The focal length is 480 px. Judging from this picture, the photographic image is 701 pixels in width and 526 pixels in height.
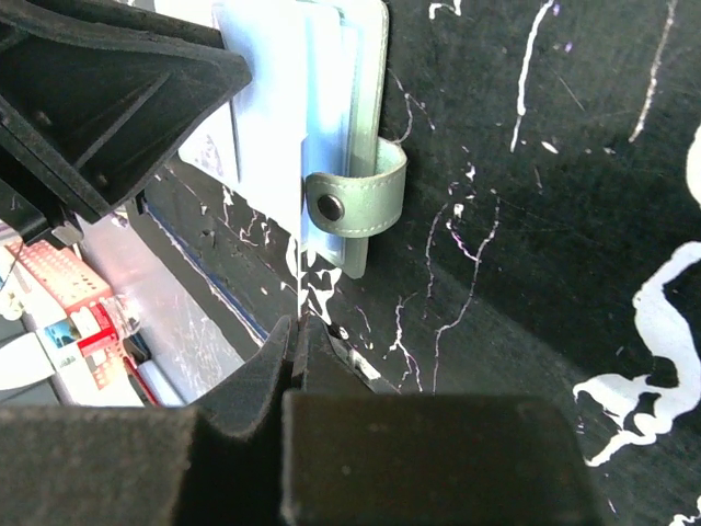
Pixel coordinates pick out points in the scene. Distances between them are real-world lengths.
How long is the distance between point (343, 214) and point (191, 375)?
47.7 cm

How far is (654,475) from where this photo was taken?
0.14 m

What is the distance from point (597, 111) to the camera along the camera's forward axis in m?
0.11

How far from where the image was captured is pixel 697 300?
11.2 cm

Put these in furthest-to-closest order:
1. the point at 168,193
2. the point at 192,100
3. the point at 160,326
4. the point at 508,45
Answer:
1. the point at 160,326
2. the point at 168,193
3. the point at 192,100
4. the point at 508,45

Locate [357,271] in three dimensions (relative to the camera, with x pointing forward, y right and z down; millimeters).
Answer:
(198, 3, 3)

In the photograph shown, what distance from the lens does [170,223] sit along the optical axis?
389mm

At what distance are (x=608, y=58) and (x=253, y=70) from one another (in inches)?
5.27

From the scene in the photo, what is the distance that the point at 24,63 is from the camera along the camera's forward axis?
5.32 inches

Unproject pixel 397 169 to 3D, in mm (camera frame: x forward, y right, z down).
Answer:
(154, 15, -30)

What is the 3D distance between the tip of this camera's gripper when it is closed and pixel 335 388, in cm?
6.6

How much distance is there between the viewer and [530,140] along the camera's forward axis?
0.417ft

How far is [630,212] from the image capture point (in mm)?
115

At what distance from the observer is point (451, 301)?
172 mm

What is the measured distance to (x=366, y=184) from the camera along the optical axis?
0.15 m

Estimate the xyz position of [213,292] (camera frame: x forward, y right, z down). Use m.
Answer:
(0.360, -0.106, 0.022)

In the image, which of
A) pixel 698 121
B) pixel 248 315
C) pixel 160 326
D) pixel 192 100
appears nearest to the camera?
pixel 698 121

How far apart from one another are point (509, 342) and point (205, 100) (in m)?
0.14

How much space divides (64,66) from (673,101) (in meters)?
0.16

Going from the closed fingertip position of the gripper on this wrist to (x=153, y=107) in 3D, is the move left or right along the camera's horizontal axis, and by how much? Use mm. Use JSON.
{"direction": "left", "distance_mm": 57}

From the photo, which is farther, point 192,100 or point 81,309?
point 81,309

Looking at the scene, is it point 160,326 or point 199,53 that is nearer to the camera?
point 199,53

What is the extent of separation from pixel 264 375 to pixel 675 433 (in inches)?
4.38

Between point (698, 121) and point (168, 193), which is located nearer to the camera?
point (698, 121)

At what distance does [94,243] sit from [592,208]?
743 mm

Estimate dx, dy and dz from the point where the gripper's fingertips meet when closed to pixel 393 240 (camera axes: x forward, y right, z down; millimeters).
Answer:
(35, 33, -28)

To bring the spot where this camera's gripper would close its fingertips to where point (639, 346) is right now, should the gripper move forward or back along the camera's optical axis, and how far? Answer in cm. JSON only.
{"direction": "back", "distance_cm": 2.1}
